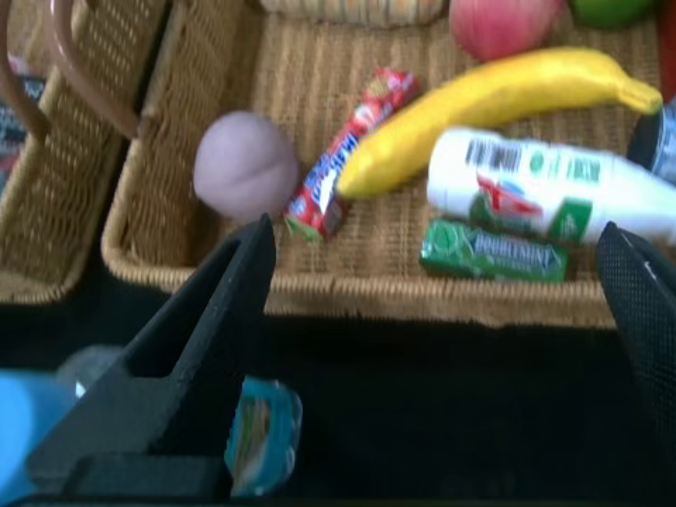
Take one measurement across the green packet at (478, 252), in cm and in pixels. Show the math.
Actual size ≈ 8.2 cm
Endpoints: (423, 243), (566, 267)
Size in pixels = √((566 - 423)² + (267 - 243)²) = 145 px
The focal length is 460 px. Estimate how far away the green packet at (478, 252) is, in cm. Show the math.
Depth = focal length × actual size / size in pixels = 460 × 8.2 / 145 = 26.0 cm
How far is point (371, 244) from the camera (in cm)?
29.6
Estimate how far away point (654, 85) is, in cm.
31.4
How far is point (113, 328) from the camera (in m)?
0.300
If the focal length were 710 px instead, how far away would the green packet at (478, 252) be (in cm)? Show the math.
Depth = focal length × actual size / size in pixels = 710 × 8.2 / 145 = 40.2 cm
